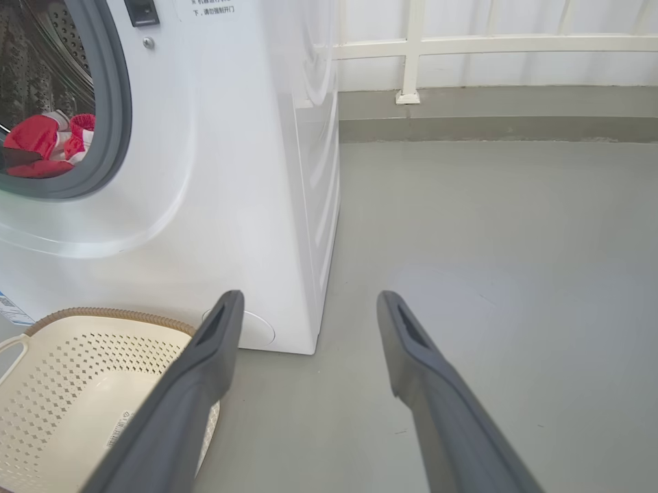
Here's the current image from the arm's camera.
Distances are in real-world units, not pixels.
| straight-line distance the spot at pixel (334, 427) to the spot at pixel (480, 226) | 47 cm |
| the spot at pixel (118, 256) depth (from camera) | 37 cm |
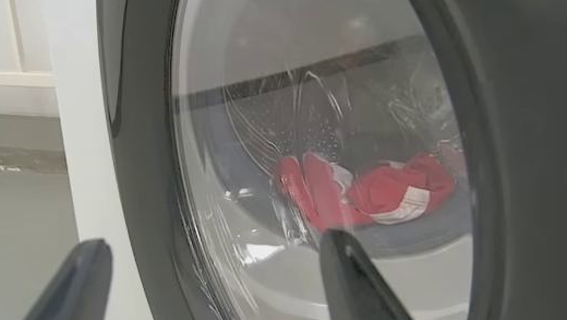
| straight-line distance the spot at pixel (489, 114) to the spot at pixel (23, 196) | 119 cm |
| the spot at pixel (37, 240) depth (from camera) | 98 cm |
